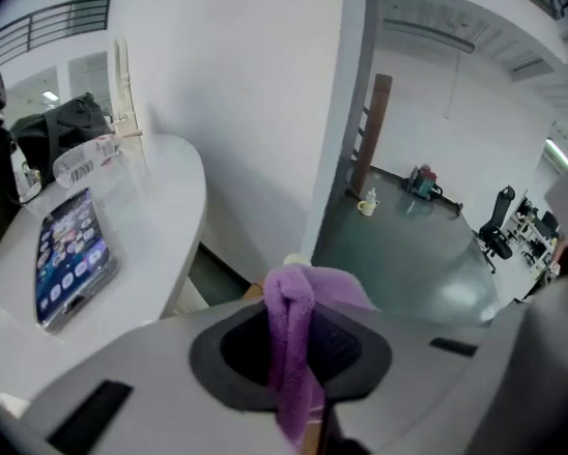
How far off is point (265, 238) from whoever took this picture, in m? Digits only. 0.453
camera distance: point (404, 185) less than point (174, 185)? Nope
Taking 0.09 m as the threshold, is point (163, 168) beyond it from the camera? Yep
